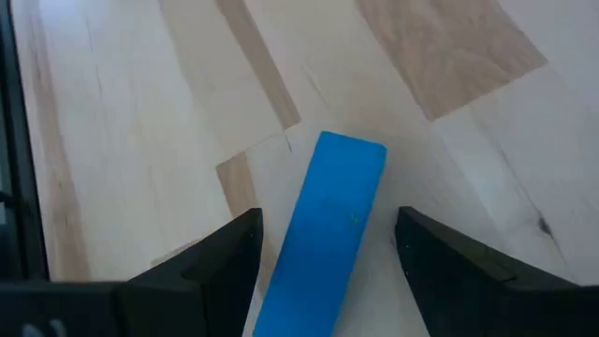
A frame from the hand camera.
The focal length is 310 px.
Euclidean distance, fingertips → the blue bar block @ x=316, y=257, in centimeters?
1.9 centimeters
